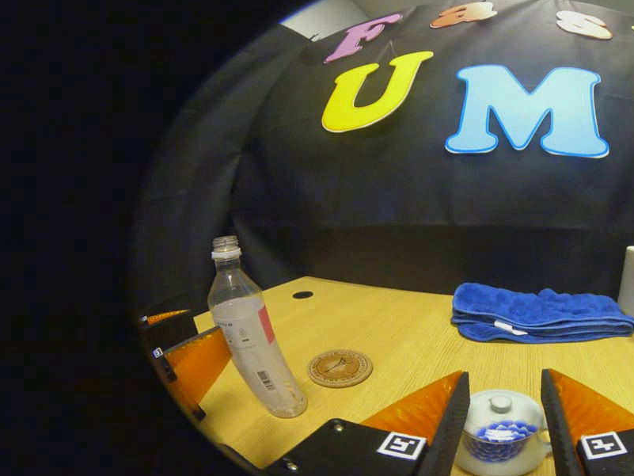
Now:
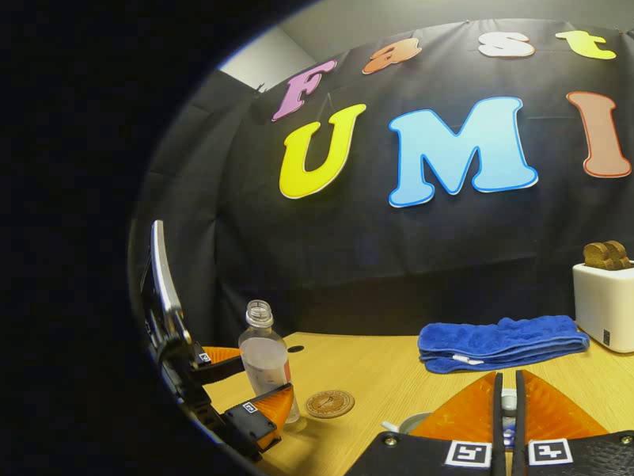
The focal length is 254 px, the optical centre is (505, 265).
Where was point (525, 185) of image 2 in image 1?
[594, 155]
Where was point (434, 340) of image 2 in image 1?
[472, 301]
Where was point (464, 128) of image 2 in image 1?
[538, 89]
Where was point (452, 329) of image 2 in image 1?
[491, 292]
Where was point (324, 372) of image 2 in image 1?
[335, 327]
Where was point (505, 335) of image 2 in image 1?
[550, 307]
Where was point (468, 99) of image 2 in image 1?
[543, 64]
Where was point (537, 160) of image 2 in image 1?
[608, 134]
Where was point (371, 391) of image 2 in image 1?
[393, 356]
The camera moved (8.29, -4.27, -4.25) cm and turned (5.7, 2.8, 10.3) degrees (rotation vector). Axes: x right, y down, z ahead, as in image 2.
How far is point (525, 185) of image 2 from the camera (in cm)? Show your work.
In image 1: (594, 155)
Lens distortion: too large to triangulate
Depth by eye ~ 60.7 cm
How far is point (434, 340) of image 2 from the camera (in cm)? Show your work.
In image 1: (472, 301)
Lens distortion: too large to triangulate
Depth by eye ~ 51.5 cm
